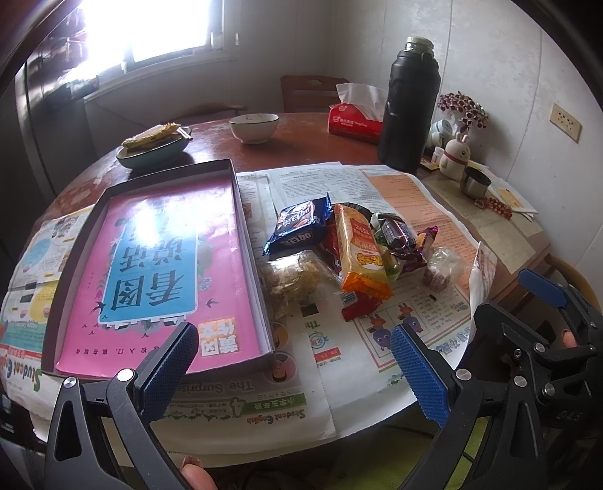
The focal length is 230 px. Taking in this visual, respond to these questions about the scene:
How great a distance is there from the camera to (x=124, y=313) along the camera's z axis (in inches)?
6.82

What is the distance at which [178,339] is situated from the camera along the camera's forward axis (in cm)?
9.0

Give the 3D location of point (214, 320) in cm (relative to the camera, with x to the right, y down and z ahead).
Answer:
(-6.9, 5.2, 18.0)

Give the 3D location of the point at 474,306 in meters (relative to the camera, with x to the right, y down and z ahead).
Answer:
(0.181, 0.049, 0.182)

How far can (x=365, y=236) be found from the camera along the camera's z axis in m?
0.205

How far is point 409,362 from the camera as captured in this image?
8.7 centimetres

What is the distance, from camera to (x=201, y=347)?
16.3 centimetres

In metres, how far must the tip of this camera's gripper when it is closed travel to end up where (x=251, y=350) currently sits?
0.061

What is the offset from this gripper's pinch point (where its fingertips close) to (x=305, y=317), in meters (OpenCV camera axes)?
(0.008, 0.017, 0.069)

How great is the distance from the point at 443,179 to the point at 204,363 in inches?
21.85

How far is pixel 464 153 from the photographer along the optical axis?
0.382 metres

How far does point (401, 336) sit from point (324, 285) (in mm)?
101

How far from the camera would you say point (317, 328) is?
193 mm

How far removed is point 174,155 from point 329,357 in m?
0.475

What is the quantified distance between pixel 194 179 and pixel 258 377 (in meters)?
0.300

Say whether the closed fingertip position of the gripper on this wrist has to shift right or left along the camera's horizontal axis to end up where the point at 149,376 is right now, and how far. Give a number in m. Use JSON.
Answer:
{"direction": "left", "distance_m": 0.053}

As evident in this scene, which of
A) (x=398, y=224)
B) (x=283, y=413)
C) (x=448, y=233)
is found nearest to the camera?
(x=283, y=413)

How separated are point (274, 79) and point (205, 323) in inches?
56.78

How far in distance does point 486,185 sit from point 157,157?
2.219 feet

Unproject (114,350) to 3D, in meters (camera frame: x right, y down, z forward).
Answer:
(-0.162, 0.082, 0.146)

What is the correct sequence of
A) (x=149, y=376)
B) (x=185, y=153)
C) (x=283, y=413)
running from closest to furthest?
1. (x=149, y=376)
2. (x=283, y=413)
3. (x=185, y=153)

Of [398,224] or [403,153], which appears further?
[403,153]

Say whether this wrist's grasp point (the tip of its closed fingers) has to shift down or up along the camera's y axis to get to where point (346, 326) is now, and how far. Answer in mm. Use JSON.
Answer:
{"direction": "down", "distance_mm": 26}

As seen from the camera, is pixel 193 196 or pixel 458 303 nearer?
pixel 458 303

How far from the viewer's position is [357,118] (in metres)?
0.502

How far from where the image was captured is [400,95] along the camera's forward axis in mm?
325

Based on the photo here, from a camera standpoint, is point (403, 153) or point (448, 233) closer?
point (448, 233)
